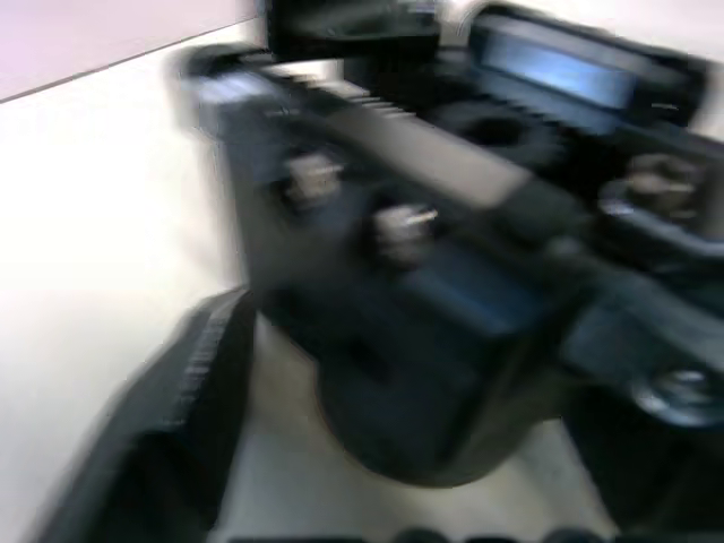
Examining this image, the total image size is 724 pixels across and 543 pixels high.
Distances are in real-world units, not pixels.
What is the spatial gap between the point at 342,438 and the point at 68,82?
0.17 metres

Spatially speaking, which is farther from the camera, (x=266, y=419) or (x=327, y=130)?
(x=266, y=419)

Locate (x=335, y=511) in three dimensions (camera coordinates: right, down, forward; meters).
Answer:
(-0.004, 0.044, 0.082)

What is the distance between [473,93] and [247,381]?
6.7 cm

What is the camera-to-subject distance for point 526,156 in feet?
0.21

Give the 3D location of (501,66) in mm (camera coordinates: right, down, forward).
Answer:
(24, -34, 73)

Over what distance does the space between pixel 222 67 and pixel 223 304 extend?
41 millimetres

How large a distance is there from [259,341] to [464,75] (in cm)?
7.0

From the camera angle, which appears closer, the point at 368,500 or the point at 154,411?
the point at 154,411

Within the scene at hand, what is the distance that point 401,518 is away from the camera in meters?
0.08

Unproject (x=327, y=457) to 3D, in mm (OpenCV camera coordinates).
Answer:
(-6, 37, 89)

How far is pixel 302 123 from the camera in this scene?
6.3cm

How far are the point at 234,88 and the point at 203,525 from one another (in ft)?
0.22

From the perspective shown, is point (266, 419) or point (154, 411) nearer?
point (154, 411)

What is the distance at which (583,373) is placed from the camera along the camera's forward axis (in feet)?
0.20

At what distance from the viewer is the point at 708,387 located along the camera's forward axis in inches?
2.04

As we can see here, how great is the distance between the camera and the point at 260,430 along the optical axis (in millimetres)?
91

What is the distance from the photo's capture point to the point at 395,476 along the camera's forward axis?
3.35 inches

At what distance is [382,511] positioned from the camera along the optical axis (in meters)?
0.08

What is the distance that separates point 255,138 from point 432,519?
0.07m

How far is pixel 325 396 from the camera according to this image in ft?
0.29
